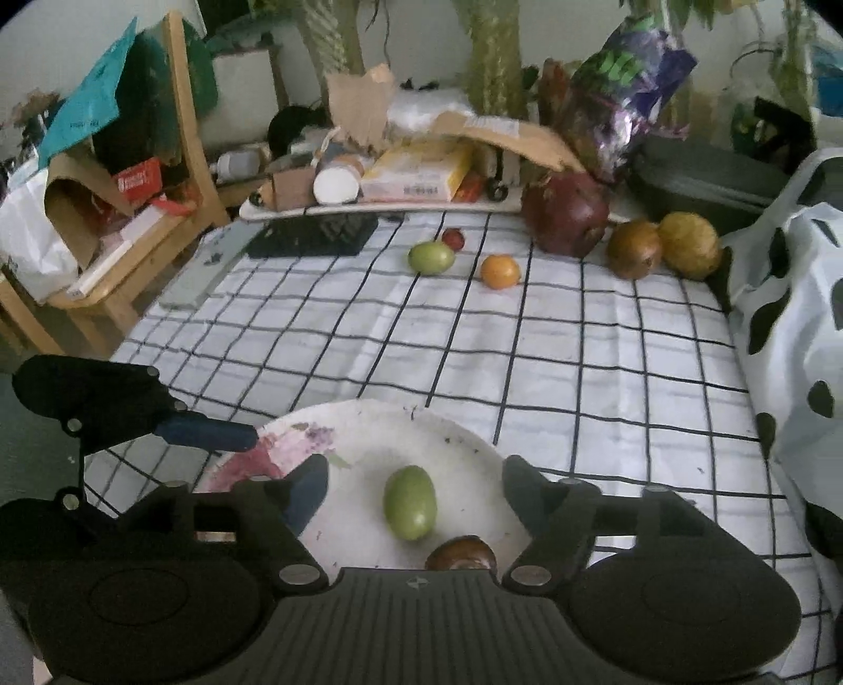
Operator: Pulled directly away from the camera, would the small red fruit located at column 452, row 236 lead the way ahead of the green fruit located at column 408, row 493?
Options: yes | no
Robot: yes
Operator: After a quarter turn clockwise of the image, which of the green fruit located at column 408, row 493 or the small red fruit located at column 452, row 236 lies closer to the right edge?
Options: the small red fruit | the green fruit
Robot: the small red fruit
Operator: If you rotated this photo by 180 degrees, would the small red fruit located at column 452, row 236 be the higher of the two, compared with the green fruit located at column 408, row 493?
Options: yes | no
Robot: no
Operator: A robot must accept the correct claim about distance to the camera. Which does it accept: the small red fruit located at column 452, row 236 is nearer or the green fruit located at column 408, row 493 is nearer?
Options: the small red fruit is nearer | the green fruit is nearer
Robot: the green fruit is nearer
